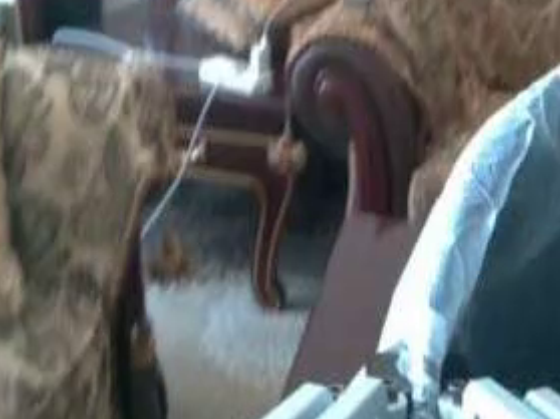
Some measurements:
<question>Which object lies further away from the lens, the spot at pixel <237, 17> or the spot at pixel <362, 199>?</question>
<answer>The spot at pixel <237, 17>.</answer>
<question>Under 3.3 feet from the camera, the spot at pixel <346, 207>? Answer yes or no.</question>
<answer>No.</answer>
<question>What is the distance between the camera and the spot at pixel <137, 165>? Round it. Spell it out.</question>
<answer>Four feet.</answer>
